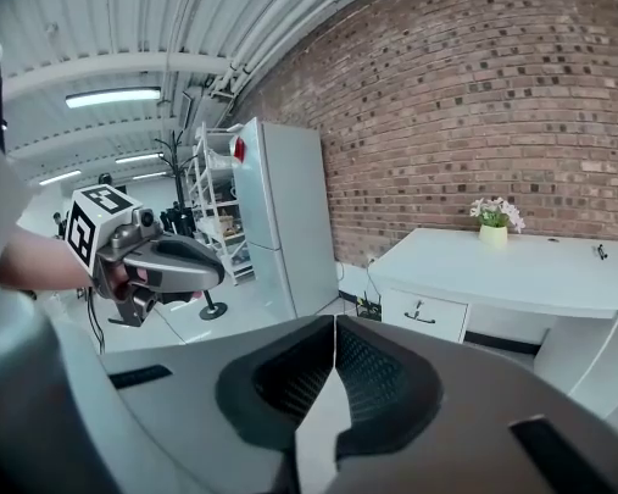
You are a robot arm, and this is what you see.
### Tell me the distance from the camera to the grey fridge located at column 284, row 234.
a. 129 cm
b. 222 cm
a. 129 cm

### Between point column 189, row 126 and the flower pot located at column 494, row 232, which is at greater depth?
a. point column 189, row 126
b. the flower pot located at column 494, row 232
a. point column 189, row 126

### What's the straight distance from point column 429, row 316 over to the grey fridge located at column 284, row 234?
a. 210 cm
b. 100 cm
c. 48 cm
b. 100 cm

